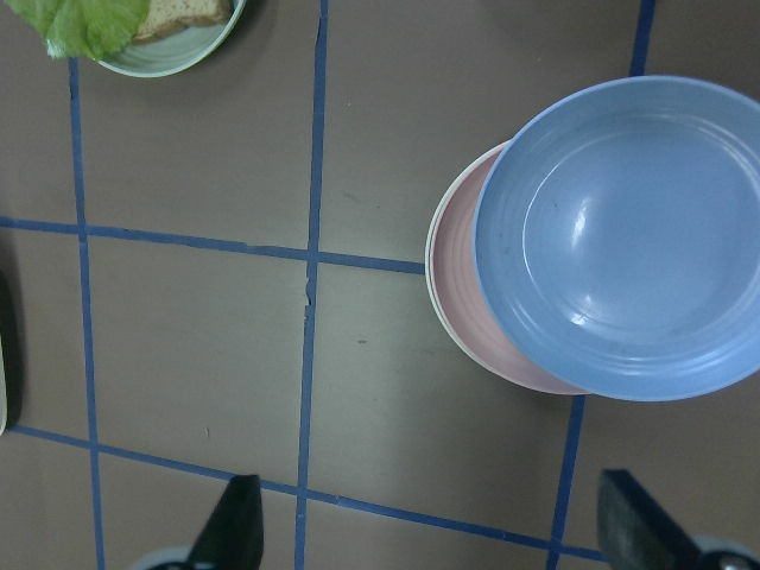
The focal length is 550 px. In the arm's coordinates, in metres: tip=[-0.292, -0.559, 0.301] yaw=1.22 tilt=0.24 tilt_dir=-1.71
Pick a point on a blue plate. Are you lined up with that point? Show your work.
Blue plate: at (615, 240)
Where the gripper would land: (488, 295)
Error right in the picture ≈ 0.092 m
Error up in the picture ≈ 0.049 m
Picture right, in the arm's axes = (cos(yaw), sin(yaw)) = (cos(1.22), sin(1.22)) = (0.344, 0.939)
Picture up, in the arm's axes = (-sin(yaw), cos(yaw)) = (-0.939, 0.344)
Move = error right · picture right + error up · picture up = 0.092 · (0.344, 0.939) + 0.049 · (-0.939, 0.344) = (-0.014, 0.103) m
Target = tip + move = (-0.292, -0.559) + (-0.014, 0.103) = (-0.306, -0.456) m
Length of the move = √((-0.014)² + 0.103²) = 0.104 m
Lined up (within 0.02 m)? 0.104 ≥ 0.02, so no
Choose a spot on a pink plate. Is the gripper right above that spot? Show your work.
Pink plate: at (466, 317)
Where the gripper would land: (488, 295)
Error right in the picture ≈ -0.016 m
Error up in the picture ≈ -0.017 m
Picture right, in the arm's axes = (cos(yaw), sin(yaw)) = (cos(1.22), sin(1.22)) = (0.344, 0.939)
Picture up, in the arm's axes = (-sin(yaw), cos(yaw)) = (-0.939, 0.344)
Move = error right · picture right + error up · picture up = -0.016 · (0.344, 0.939) + (-0.017) · (-0.939, 0.344) = (0.010, -0.021) m
Target = tip + move = (-0.292, -0.559) + (0.010, -0.021) = (-0.282, -0.580) m
Length of the move = √(0.010² + (-0.021)²) = 0.023 m
Lined up (within 0.02 m)? 0.023 ≥ 0.02, so no
